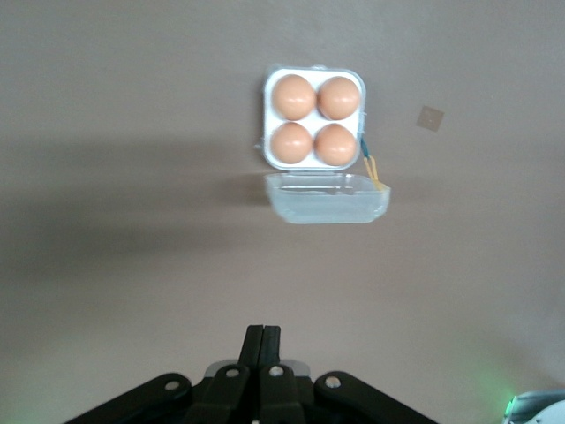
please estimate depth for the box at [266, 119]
about 0.343 metres

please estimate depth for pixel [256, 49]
about 0.345 metres

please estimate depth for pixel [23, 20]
about 0.309 metres

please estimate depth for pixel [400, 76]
about 0.376 metres

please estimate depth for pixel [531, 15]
about 0.373 metres

